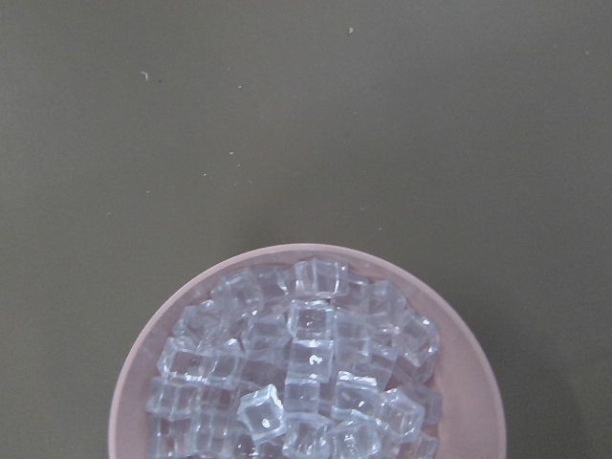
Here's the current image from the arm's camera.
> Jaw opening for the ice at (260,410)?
That'd be about 2.4 centimeters.
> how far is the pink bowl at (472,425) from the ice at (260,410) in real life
It's about 12.4 centimeters.
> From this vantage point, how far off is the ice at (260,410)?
25.7 centimeters from the camera.
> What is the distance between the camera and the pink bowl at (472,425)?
It's 26.0 centimeters away.
